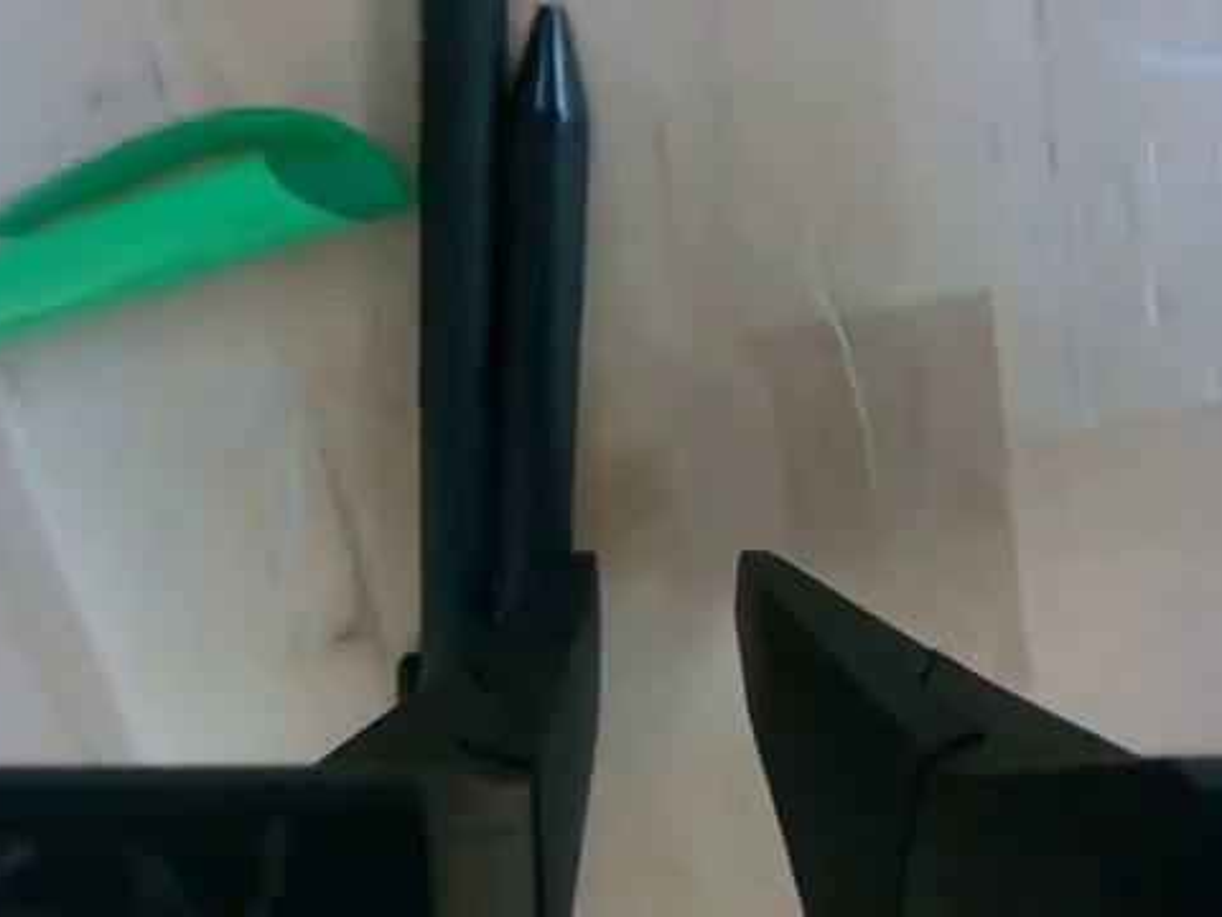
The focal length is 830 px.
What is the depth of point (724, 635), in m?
0.130
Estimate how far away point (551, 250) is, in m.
0.105
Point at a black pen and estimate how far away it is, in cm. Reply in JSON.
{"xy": [546, 118], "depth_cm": 10.1}
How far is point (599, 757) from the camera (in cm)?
13.8
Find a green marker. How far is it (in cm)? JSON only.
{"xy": [291, 179], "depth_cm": 10.3}
